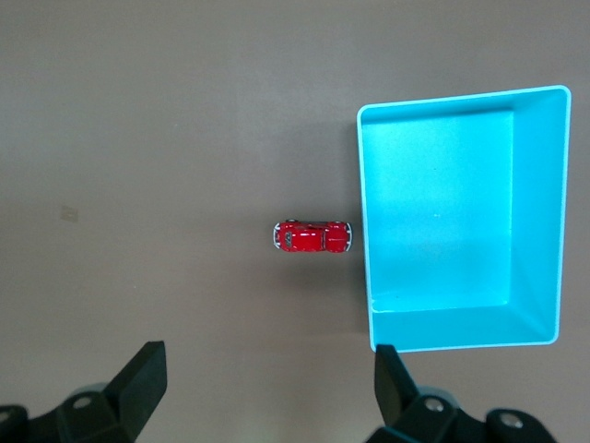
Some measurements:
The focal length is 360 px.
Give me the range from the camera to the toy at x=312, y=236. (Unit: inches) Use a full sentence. Seen from the camera, the toy at x=312, y=236 lies at a depth of 20.1 in.
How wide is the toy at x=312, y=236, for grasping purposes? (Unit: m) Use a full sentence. To grasp the toy at x=312, y=236, the gripper must open about 0.044 m.
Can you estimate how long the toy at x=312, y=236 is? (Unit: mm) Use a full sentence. Lengthwise, the toy at x=312, y=236 comes in at around 114 mm.
